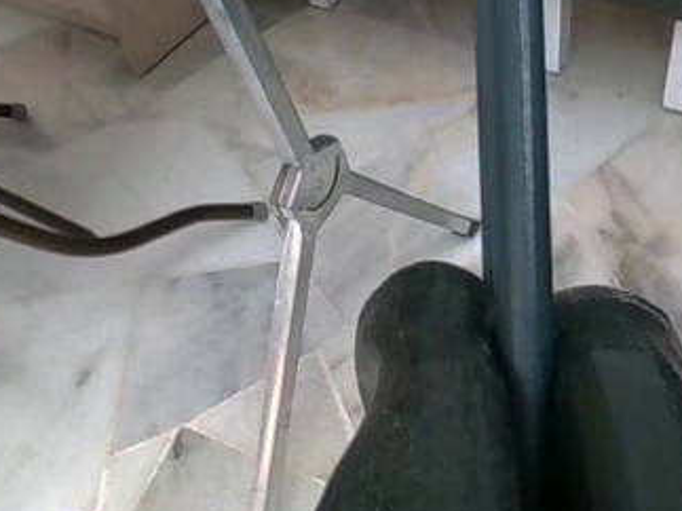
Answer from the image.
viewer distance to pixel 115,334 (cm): 100.9
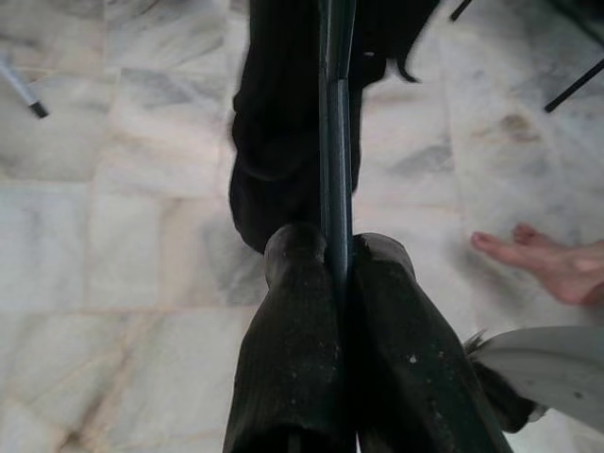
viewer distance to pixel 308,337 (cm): 5.7
